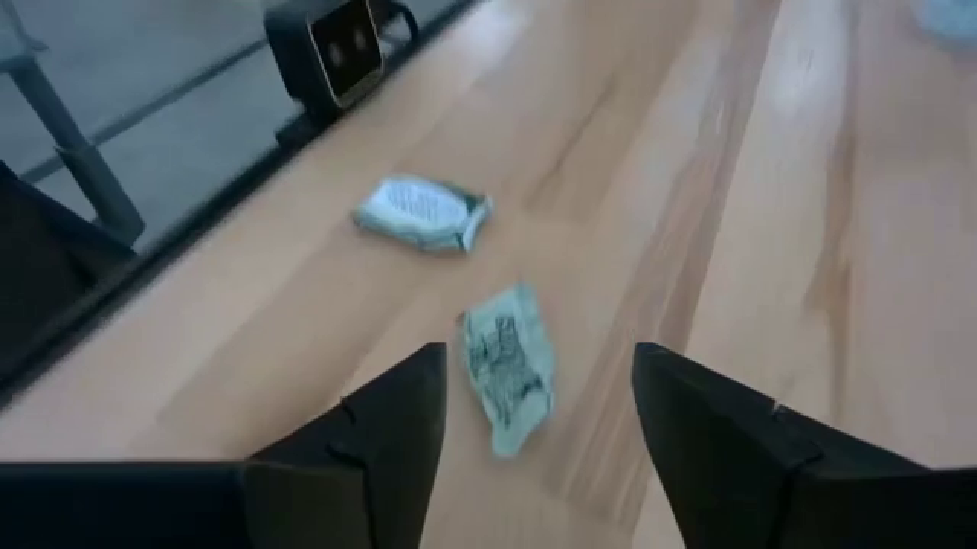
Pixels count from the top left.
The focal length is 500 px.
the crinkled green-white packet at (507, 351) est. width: 3 cm
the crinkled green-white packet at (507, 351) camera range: 15 cm
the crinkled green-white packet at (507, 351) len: 4 cm
